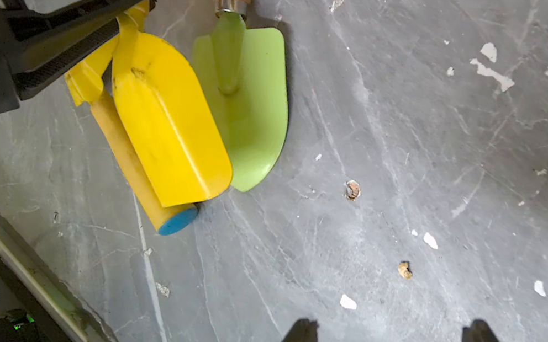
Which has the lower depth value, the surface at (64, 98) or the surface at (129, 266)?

the surface at (129, 266)

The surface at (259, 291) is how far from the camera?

about 25.6 centimeters

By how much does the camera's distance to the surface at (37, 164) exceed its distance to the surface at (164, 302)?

about 10.2 centimeters

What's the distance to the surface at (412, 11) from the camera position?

about 18.5 centimeters

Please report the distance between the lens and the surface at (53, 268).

about 39.6 centimeters

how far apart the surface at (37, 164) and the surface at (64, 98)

about 6.5 centimeters

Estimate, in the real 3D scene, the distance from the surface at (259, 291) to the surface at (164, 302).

about 8.7 centimeters

